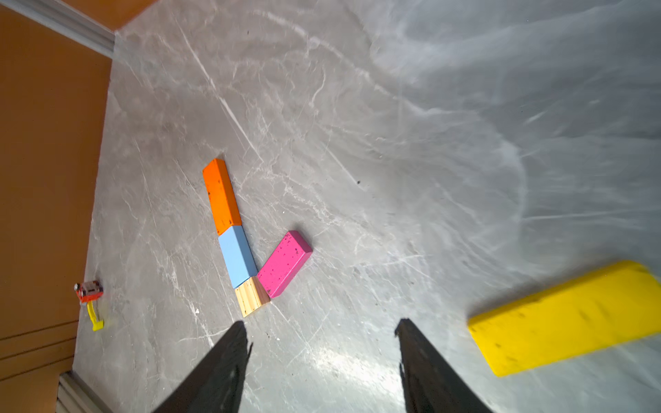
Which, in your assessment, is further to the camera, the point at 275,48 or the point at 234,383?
the point at 275,48

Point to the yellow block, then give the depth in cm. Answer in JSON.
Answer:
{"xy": [568, 318], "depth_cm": 12.9}

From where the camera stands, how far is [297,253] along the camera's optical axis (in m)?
0.220

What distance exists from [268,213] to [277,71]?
0.517 ft

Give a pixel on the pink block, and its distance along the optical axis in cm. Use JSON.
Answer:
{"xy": [284, 263], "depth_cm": 22.6}

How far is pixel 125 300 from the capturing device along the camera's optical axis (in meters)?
0.403

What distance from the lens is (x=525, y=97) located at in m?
0.159

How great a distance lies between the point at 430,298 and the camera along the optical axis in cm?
17.6

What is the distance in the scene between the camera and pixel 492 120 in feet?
0.548

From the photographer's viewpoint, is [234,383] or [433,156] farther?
[433,156]

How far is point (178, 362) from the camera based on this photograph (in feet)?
1.032

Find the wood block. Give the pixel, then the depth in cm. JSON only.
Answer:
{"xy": [252, 296], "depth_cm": 24.4}

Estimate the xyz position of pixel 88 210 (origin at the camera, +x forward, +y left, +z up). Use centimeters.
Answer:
(52.3, 53.1, -1.8)

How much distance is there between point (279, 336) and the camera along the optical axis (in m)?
0.240

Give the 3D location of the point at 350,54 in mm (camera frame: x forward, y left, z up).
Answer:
(230, -27, 136)

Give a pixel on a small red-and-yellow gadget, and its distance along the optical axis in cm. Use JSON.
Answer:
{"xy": [89, 290], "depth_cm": 43.8}

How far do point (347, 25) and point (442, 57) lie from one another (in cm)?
10.3

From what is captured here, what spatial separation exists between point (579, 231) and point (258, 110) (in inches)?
11.88

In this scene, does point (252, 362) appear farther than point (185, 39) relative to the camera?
No

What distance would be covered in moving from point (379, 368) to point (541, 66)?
9.33 inches

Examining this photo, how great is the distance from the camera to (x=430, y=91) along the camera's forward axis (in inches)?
7.47
